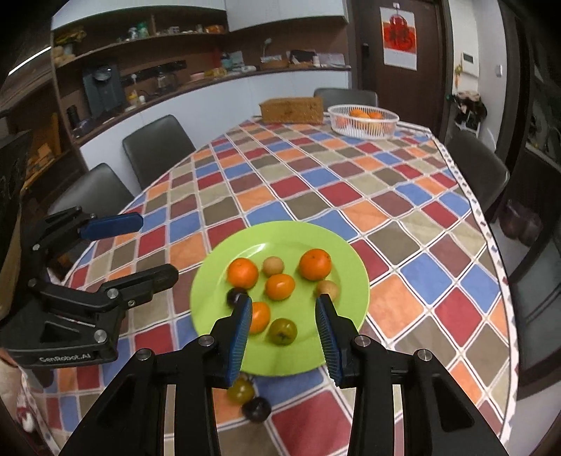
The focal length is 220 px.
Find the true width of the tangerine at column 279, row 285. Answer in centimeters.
3.4
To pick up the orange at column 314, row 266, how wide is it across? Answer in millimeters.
39
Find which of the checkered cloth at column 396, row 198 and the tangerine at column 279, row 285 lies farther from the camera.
checkered cloth
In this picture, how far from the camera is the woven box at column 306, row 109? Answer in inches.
28.8
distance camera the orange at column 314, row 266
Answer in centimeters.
24.9
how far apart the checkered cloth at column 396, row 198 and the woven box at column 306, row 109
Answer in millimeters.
571
